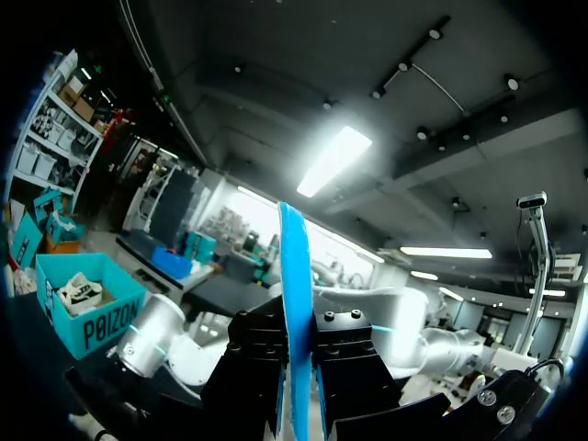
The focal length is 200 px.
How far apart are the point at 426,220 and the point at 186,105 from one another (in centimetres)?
511.7

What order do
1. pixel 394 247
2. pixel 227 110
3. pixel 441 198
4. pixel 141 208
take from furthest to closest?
pixel 394 247
pixel 141 208
pixel 227 110
pixel 441 198

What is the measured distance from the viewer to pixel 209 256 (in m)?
2.058

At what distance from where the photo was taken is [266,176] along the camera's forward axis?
16.004 feet

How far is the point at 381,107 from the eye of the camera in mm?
1755

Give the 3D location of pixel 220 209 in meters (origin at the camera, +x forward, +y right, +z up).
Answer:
(4.902, -2.101, 0.443)

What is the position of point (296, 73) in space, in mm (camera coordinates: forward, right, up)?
(1828, -39, 1836)

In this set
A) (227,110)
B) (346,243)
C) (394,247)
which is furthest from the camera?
(346,243)

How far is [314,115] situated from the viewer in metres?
2.422

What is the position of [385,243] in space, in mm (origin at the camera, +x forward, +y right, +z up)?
(4994, 2372, -481)

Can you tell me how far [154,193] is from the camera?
12.274 ft

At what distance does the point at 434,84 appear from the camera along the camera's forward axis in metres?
1.107

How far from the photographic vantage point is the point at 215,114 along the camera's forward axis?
3283mm

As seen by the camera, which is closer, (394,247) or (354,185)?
(354,185)

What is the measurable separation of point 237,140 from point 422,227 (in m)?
4.449

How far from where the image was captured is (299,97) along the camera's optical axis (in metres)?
2.222

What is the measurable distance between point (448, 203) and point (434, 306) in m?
3.237

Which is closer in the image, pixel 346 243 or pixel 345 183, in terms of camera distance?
pixel 345 183

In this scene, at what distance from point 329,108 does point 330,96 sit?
0.203 meters

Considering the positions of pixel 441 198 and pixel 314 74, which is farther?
pixel 441 198

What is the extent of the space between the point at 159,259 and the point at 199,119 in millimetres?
3268

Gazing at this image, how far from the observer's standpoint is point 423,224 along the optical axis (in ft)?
11.102

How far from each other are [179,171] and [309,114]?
1.875 metres
